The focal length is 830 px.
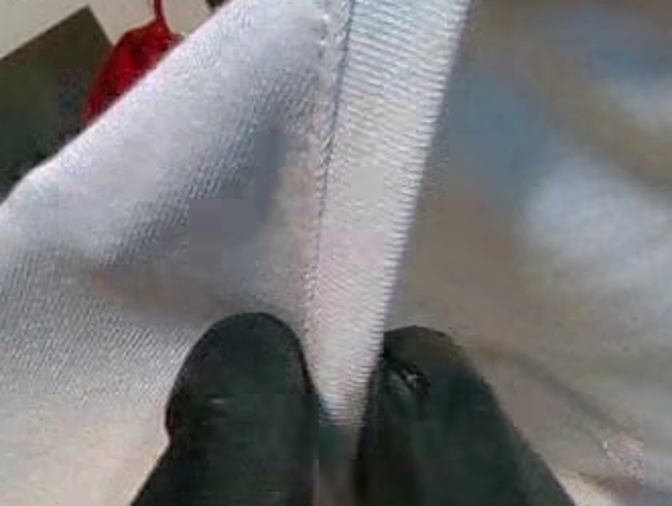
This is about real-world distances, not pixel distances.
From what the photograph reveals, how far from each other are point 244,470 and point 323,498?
0.074 ft

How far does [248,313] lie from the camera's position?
3.43 inches

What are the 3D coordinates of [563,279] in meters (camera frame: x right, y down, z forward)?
(0.027, 0.003, 0.101)

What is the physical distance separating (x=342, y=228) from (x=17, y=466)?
0.061m

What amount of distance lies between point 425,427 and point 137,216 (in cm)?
4.0

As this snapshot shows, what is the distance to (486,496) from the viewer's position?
65 millimetres

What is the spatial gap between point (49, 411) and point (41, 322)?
0.014 meters

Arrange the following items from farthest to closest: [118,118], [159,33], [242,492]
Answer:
[159,33] > [118,118] > [242,492]

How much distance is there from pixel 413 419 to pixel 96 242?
0.139 feet

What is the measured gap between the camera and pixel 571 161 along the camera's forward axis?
94mm

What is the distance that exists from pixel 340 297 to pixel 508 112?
0.093ft

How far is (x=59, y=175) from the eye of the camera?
0.294 ft

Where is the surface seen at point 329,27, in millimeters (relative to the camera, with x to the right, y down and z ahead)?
(-1, -20, 75)

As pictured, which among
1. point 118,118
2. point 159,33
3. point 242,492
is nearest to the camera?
point 242,492

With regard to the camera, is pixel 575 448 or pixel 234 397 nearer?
pixel 234 397

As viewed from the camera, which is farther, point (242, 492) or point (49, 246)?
point (49, 246)

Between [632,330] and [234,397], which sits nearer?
[234,397]

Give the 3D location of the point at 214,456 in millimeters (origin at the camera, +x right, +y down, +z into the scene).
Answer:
(-10, 17, 66)

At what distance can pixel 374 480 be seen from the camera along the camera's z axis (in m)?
0.075

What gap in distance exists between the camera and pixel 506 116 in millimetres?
92

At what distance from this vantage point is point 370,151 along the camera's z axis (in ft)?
0.253

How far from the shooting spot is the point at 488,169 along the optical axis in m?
0.095

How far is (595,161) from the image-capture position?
0.308ft
